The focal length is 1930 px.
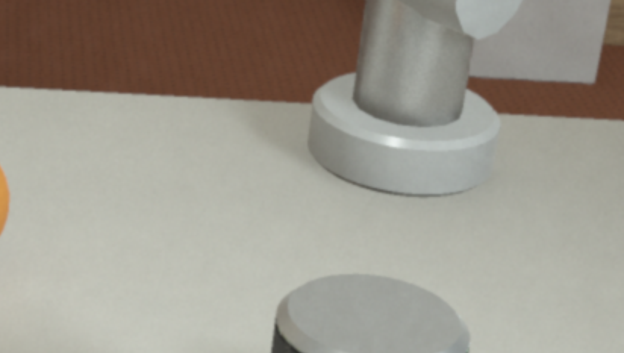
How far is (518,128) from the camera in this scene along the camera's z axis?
120.7 centimetres

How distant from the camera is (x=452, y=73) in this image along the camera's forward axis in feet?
3.58

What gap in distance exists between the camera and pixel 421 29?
107.4cm

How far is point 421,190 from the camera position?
3.576 feet

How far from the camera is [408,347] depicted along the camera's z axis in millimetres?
712

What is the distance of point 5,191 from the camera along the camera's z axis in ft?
3.09

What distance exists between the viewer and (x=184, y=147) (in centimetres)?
112.0

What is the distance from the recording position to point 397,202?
1.09 m

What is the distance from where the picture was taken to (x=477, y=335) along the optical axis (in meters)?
0.96
